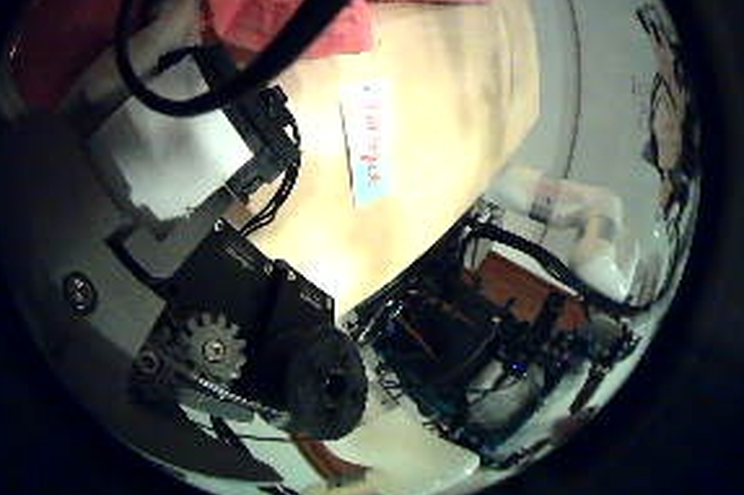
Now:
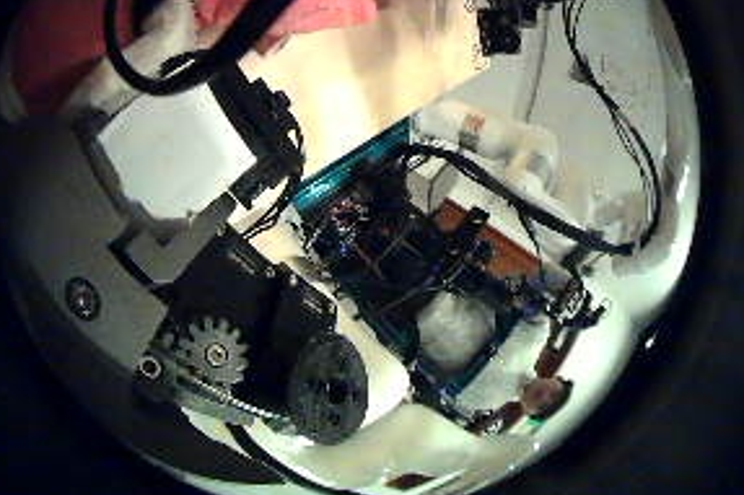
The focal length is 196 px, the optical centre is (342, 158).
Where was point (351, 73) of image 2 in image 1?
[439, 165]
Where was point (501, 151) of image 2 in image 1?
[572, 220]
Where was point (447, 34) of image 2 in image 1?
[514, 93]
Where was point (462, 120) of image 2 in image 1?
[535, 189]
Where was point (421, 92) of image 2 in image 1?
[494, 164]
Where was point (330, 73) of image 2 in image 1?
[418, 171]
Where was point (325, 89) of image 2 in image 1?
[411, 192]
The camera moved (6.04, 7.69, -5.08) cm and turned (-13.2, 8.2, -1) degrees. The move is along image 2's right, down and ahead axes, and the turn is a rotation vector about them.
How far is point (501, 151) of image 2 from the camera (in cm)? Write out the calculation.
Match in image 1: (572, 220)
Lens distortion: too large to triangulate
Depth ≈ 31.4 cm
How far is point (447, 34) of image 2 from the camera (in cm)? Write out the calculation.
Match in image 1: (514, 93)
Lens distortion: too large to triangulate
Depth ≈ 33.3 cm
